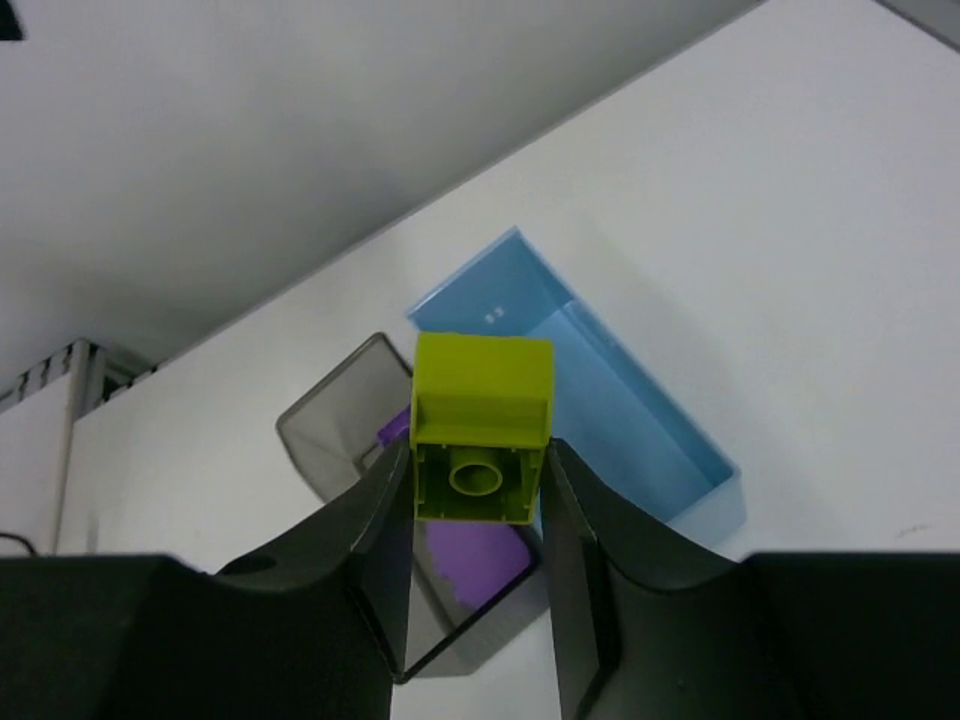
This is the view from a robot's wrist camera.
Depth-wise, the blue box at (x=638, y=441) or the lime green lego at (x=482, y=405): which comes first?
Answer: The lime green lego
